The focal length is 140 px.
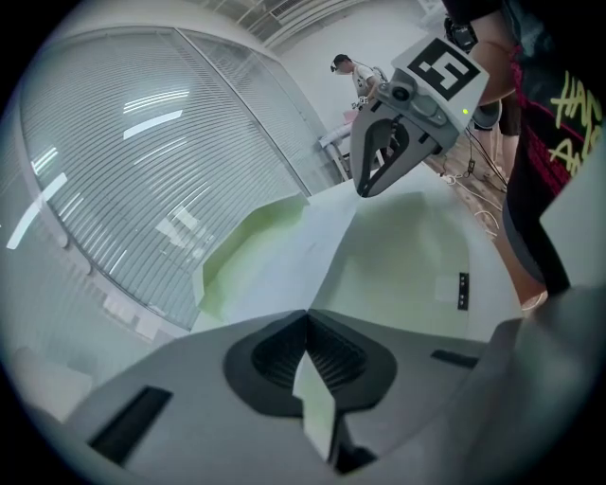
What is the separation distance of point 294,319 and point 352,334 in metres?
0.040

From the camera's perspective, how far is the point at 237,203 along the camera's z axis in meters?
0.527

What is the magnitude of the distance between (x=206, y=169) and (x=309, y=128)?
146.8cm

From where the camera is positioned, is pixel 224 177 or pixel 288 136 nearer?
pixel 224 177

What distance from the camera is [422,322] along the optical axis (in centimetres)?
10.1

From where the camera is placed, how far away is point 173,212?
32.1 cm

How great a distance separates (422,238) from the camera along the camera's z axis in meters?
0.137

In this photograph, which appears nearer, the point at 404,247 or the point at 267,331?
the point at 267,331

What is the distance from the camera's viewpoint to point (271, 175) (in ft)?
2.407

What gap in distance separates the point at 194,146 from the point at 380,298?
67.3 centimetres

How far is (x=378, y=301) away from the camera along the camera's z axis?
0.128 metres

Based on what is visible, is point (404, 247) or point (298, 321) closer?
point (298, 321)

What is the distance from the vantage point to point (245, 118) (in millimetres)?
613

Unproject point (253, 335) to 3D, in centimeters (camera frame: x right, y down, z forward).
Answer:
(-2.6, 4.7, 6.3)

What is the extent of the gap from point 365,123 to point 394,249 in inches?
5.88

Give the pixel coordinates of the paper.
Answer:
[285,257]

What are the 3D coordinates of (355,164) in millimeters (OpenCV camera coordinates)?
(60, -93, 151)

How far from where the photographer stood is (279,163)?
0.820 m
